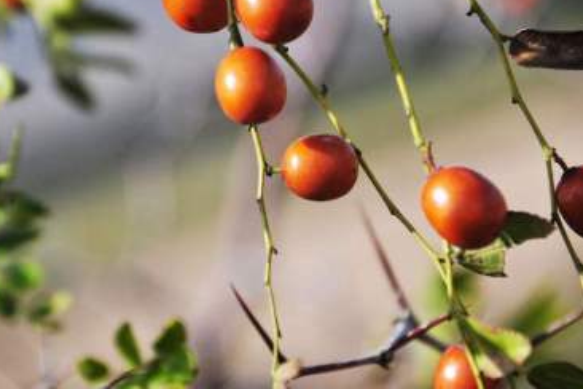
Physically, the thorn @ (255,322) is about 1.9 centimetres in length.
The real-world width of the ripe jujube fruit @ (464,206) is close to 1.8 centimetres.
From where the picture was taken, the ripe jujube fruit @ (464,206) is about 29.7 centimetres away.
